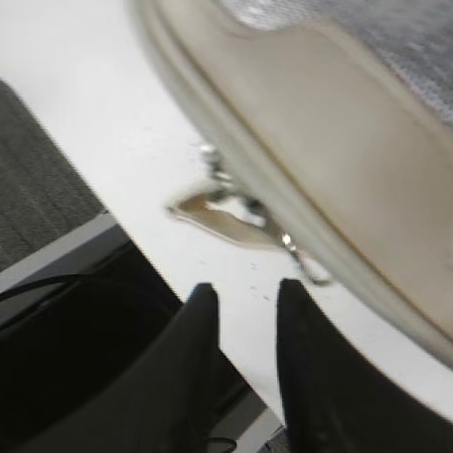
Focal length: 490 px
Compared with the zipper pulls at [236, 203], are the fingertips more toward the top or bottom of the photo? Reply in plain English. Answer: The fingertips are closer to the bottom edge than the zipper pulls at [236, 203].
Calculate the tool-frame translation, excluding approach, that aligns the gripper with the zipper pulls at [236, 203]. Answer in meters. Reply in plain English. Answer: To line the gripper up with the zipper pulls at [236, 203] in its own frame, it should move 0.003 meters to the left and 0.020 meters down.
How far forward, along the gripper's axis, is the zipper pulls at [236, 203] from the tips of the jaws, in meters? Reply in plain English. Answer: The forward distance from the fingertips along the approach axis to the zipper pulls at [236, 203] is 0.127 meters.
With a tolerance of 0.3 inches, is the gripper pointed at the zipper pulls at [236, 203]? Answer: No
